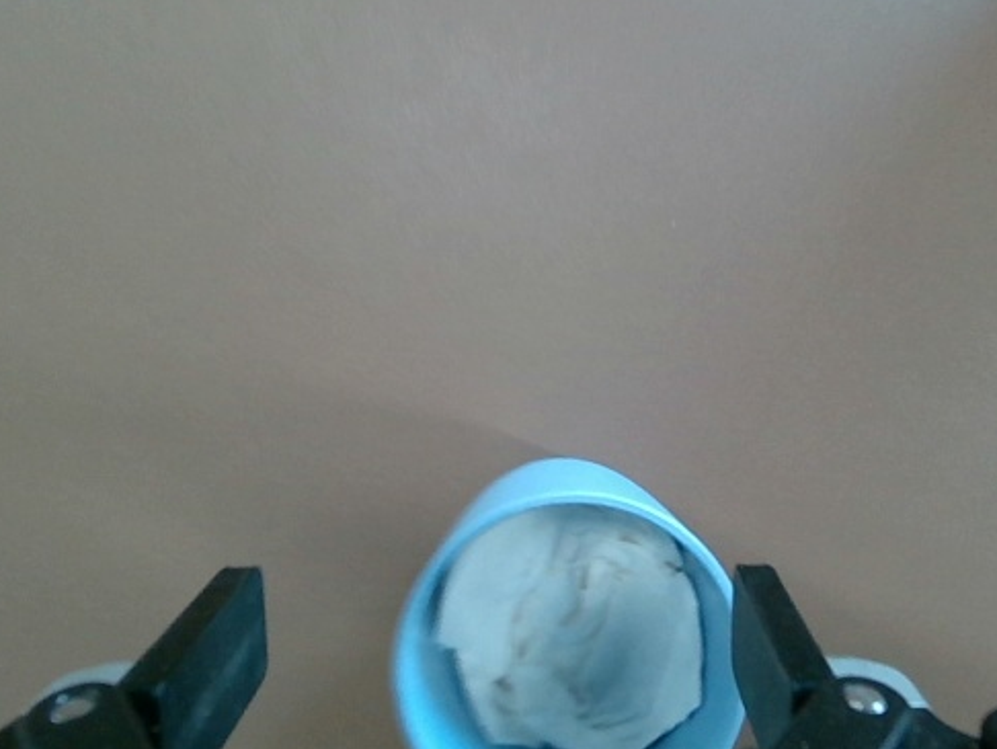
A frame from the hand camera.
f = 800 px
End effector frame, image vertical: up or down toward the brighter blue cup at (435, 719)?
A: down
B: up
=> A
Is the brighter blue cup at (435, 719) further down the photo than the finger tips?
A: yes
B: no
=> A
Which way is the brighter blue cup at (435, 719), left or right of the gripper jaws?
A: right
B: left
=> B
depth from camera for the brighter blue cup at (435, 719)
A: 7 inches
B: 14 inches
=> A
